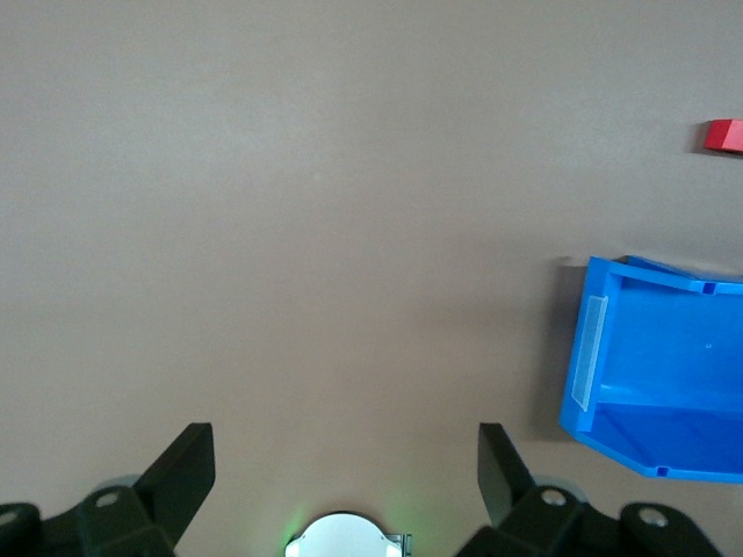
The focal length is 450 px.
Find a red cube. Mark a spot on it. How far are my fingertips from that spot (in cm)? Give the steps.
Where the fingertips would meet: pixel (346, 453), depth ≈ 16.4 cm
Red cube: pixel (725, 135), depth ≈ 55.0 cm
Forward = object depth - fingertip depth = 55.0 - 16.4 = 38.6 cm
Right of the fingertips ≈ 44.2 cm
Down from the fingertips ≈ -24.5 cm
Straight-line distance = √(forward² + right² + down²) = √(38.6² + 44.2² + (-24.5)²) = 63.6 cm
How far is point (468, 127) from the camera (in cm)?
58.6
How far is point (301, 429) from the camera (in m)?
0.675
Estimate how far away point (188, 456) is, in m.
0.132
